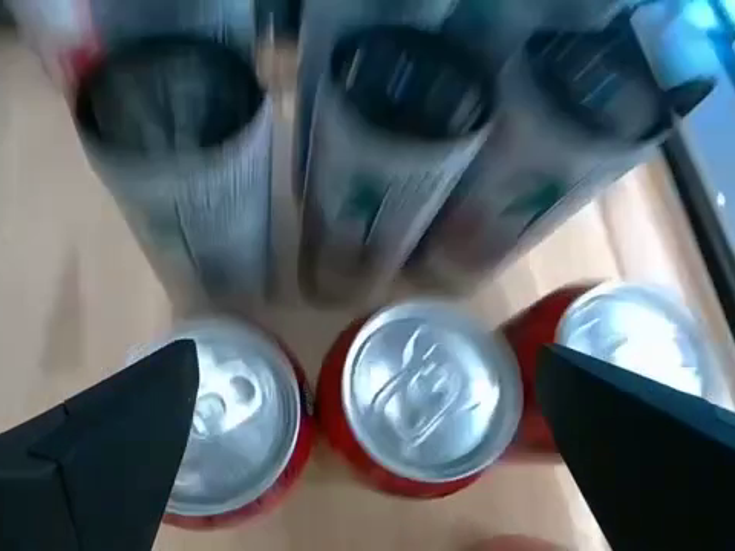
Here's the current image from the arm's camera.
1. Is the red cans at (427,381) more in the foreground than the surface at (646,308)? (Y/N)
Y
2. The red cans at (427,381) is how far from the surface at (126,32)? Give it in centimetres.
Looks like 13.7 centimetres.
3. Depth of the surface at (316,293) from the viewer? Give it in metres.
Maybe 0.277 metres.
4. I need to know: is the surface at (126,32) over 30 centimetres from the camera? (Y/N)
N
